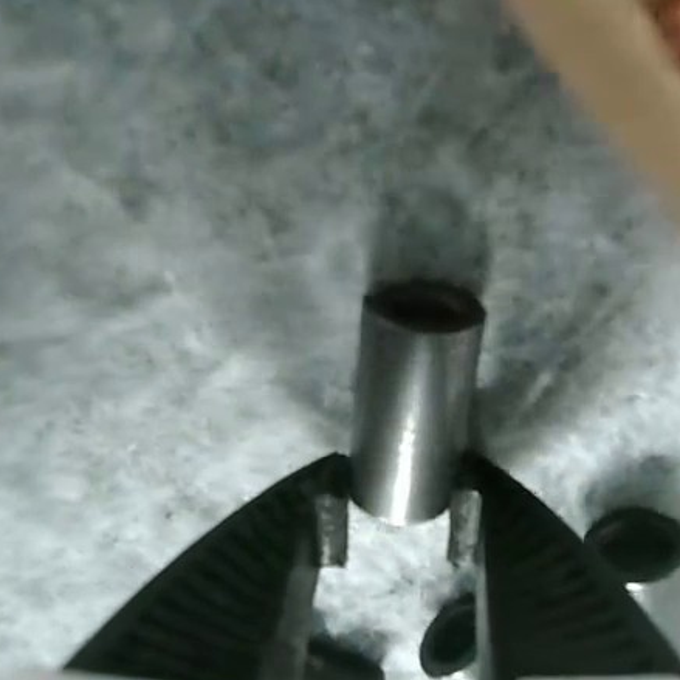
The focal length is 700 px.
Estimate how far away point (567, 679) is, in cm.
7.8
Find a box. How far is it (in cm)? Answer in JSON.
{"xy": [665, 177], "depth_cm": 5.0}
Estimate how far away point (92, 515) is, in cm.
13.7
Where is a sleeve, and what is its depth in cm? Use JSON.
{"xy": [417, 394], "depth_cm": 9.8}
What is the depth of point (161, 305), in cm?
11.4
